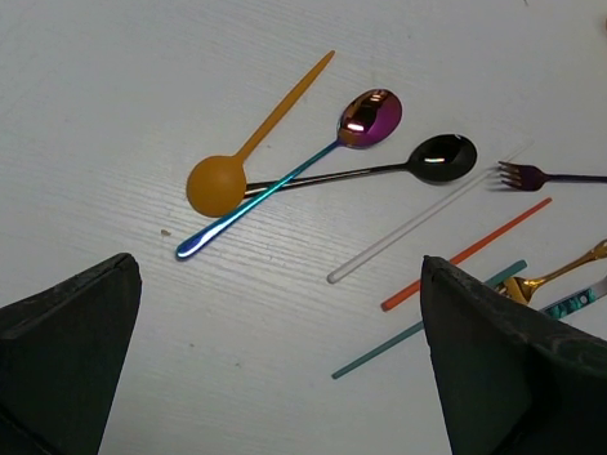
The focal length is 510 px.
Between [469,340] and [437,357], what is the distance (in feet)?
0.085

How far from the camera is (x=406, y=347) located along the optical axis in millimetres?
385

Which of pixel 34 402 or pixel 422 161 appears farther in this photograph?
pixel 422 161

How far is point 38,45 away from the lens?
35.7 cm

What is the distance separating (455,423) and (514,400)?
3.6 cm

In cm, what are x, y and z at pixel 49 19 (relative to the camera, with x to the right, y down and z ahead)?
(-18.7, -15.3, 36.3)

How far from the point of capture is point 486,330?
97 millimetres

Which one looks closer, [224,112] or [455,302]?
[455,302]

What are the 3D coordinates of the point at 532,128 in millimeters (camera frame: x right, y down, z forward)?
(208, -90, 457)

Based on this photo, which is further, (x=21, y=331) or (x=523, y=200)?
(x=523, y=200)

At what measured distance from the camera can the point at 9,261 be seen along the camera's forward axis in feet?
1.070

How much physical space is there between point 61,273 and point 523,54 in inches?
17.27

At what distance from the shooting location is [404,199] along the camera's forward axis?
40.9 cm

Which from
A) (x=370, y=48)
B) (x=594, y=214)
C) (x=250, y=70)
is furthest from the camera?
(x=594, y=214)

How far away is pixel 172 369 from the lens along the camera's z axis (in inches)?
13.38

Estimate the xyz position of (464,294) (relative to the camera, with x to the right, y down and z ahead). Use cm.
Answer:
(3.5, 1.4, 11.0)

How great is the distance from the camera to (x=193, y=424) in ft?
1.105

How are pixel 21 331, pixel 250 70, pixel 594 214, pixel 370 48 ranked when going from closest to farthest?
1. pixel 21 331
2. pixel 250 70
3. pixel 370 48
4. pixel 594 214

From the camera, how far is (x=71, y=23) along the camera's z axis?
0.366m

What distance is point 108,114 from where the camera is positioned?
36.1 cm

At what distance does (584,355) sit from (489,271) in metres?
0.359

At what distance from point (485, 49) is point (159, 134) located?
11.98 inches

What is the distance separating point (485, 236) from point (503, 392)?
0.353 meters
